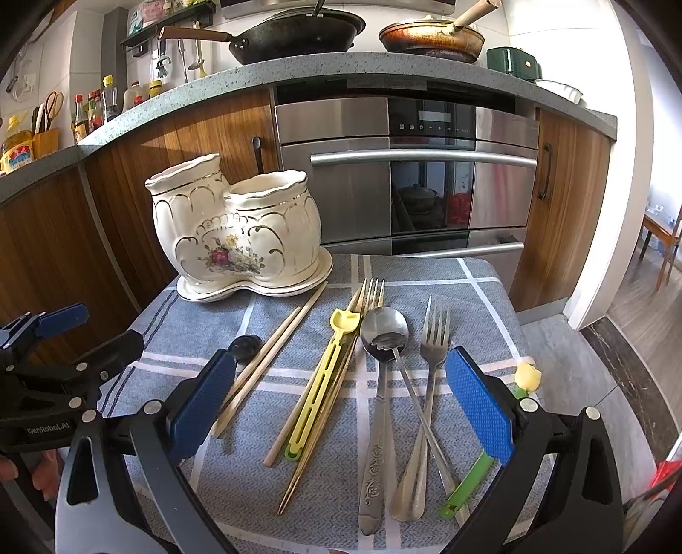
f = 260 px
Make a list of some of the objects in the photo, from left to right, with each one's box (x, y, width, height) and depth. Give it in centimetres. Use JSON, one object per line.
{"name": "white ceramic utensil holder", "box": [145, 153, 176, 141], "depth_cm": 21.1}
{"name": "wooden chopstick", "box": [210, 281, 117, 157], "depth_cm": 16.5}
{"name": "wooden chopstick", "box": [223, 306, 78, 102], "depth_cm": 19.3}
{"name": "wooden chopstick", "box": [263, 279, 104, 188], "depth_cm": 15.3}
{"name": "stainless steel oven", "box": [275, 97, 263, 191], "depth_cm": 46.9}
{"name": "wooden chopstick", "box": [277, 280, 107, 235], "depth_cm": 16.4}
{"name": "yellow plastic utensil", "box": [284, 309, 77, 151], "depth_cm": 22.8}
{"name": "metal spoon", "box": [358, 316, 36, 219], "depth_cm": 10.9}
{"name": "metal spoon", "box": [362, 307, 95, 189], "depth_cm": 21.6}
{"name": "metal fork", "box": [390, 297, 60, 224], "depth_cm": 21.4}

